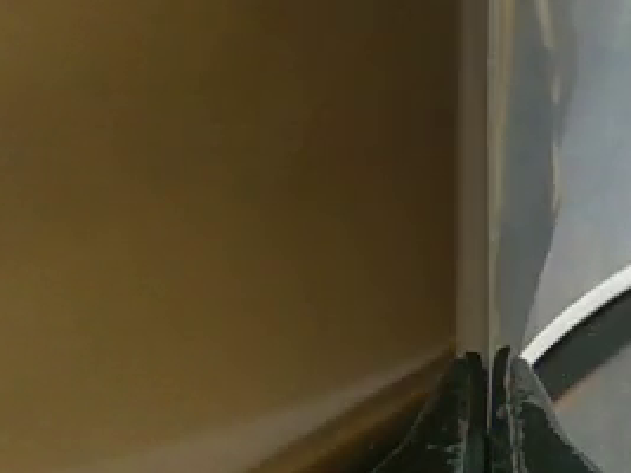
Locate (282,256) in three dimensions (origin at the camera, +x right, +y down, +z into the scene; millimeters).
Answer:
(-8, 6, 298)

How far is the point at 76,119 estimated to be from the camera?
25.0 centimetres

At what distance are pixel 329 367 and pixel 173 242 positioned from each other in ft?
0.239

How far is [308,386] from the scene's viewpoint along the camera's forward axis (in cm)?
31.5

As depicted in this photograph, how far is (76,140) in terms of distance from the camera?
250mm

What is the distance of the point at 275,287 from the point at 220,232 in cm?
2.6

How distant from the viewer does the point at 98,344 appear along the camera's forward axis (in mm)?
264

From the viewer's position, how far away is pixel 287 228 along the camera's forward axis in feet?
0.980

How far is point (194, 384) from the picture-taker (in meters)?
0.286

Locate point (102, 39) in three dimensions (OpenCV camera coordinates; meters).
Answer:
(-0.048, -0.046, 0.251)

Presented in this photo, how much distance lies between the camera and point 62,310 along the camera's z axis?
25.5cm

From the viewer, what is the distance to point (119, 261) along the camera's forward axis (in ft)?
0.865

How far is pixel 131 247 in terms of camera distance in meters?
0.265

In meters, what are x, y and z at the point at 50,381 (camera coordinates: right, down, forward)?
(-0.061, 0.035, 0.256)
